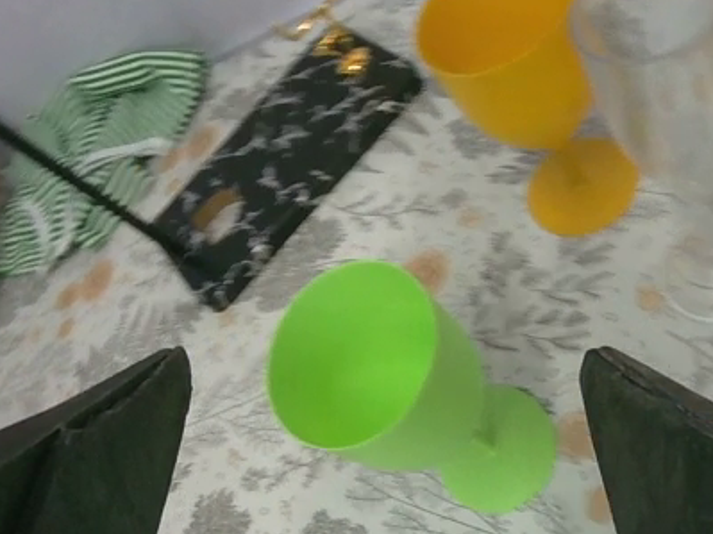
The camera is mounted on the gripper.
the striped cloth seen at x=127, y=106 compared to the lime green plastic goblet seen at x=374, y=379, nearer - the lime green plastic goblet
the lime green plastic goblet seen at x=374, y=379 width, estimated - 7.1 centimetres
